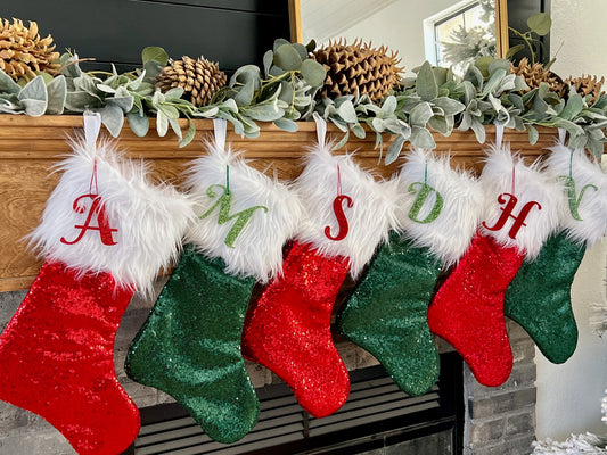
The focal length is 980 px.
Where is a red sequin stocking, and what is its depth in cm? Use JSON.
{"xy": [302, 329], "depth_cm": 168.5}
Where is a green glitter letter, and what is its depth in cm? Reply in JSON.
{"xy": [227, 215], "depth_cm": 152.3}
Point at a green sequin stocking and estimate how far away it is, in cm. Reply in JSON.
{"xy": [201, 346], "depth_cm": 159.3}
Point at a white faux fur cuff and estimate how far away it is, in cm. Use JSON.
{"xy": [124, 212], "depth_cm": 144.0}
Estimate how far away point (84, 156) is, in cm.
142.5
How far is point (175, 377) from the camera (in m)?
1.57
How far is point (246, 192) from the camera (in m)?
1.52
